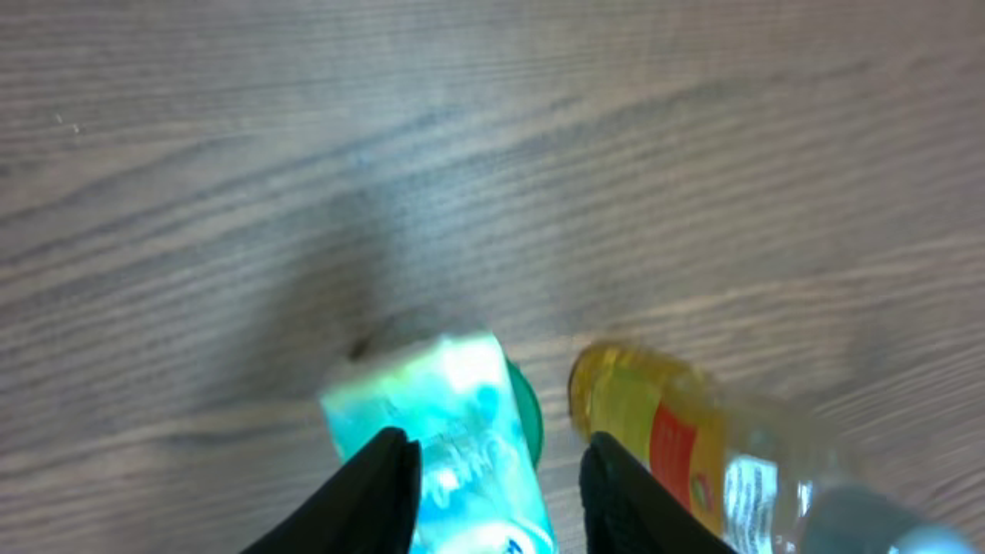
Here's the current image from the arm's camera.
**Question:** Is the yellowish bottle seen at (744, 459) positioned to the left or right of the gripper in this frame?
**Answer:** right

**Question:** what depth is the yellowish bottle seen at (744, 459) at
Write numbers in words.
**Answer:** fifteen centimetres

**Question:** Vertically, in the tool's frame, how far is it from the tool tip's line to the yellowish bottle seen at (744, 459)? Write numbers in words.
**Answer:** four centimetres down

